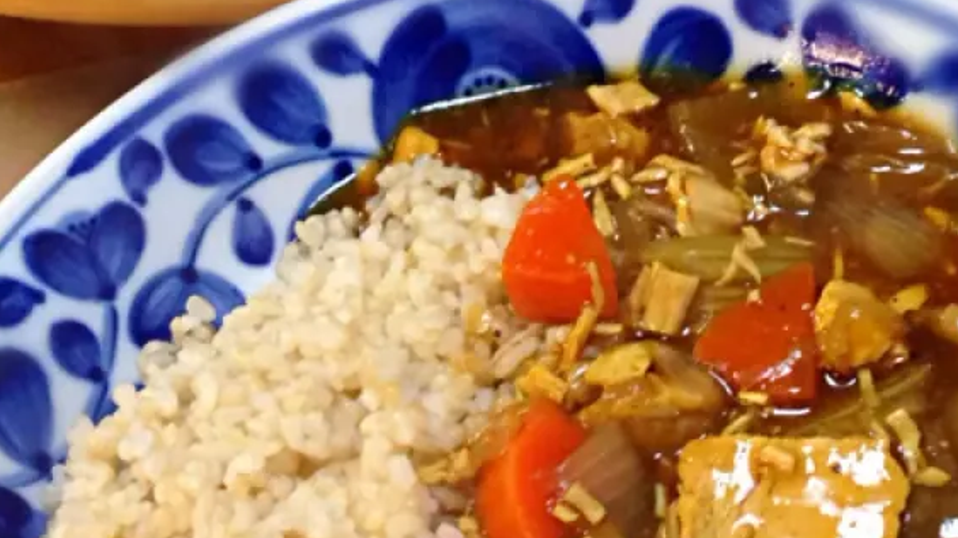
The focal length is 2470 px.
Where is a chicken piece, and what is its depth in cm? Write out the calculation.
Location: (792, 515)
Endpoints: (679, 516), (900, 515)
Apparent span = √((900 - 679)² + (516 - 515)²) = 221 px
Physical span ≈ 4.1 cm
Depth = focal length × physical span / apparent span = 2470 × 4.1 / 221 = 45.8 cm
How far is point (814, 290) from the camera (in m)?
0.50
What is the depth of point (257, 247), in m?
0.54
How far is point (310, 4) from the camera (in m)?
0.53
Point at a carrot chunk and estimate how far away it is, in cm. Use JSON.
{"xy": [528, 486], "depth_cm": 47.8}
